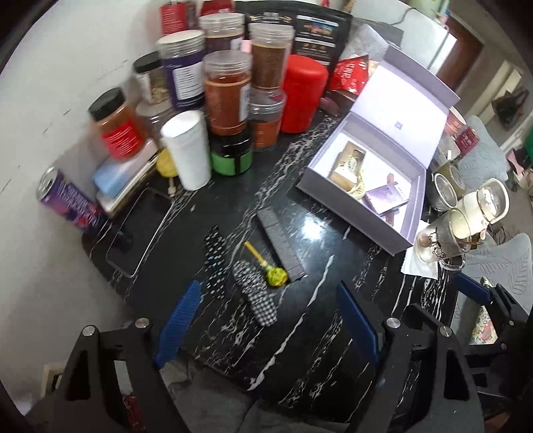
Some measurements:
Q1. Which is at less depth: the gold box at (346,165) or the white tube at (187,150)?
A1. The white tube

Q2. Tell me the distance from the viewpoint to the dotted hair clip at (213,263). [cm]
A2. 26 cm

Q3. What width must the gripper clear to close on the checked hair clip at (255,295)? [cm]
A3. 3 cm

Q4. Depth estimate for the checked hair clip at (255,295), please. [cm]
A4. 25 cm

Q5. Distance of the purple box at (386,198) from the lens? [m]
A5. 0.33 m

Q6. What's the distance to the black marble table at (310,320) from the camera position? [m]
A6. 0.27 m

